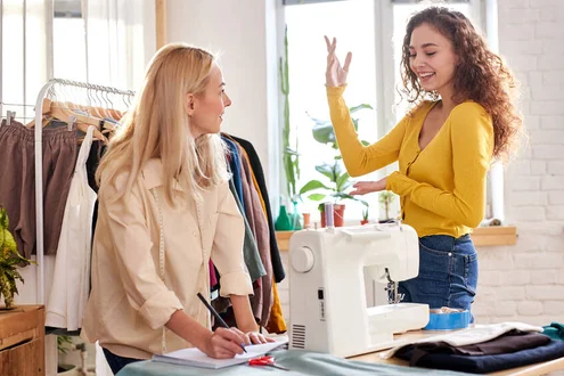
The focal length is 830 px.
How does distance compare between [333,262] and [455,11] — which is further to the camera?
[455,11]

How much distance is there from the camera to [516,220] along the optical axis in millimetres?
4410

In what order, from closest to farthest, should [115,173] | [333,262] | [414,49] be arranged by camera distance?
[333,262] < [115,173] < [414,49]

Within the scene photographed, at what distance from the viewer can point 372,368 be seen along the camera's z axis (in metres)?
1.56

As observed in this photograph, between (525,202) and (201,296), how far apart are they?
3.00 m

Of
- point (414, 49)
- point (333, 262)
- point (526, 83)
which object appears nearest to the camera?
point (333, 262)

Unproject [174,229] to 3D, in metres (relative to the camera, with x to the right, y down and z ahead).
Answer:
(-0.28, 0.11, 2.12)

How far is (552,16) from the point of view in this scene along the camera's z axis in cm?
441

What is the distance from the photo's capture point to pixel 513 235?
14.3 feet

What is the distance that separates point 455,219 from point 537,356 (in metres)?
0.72

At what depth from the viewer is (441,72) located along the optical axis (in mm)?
2534

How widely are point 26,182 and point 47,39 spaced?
29.3 inches

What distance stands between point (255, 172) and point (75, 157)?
0.84 m

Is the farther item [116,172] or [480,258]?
[480,258]

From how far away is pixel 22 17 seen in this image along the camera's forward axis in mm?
2979

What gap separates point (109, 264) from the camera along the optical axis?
7.09 ft

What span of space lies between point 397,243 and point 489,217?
2954 mm

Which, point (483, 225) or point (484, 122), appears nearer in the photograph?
point (484, 122)

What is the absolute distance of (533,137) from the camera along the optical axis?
14.4 ft

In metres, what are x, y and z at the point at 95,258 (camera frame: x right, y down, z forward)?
(-0.49, 0.18, 2.18)

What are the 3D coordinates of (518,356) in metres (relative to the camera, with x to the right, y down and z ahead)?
(0.47, 0.33, 1.63)

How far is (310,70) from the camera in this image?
195 inches

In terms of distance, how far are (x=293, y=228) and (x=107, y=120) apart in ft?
6.21
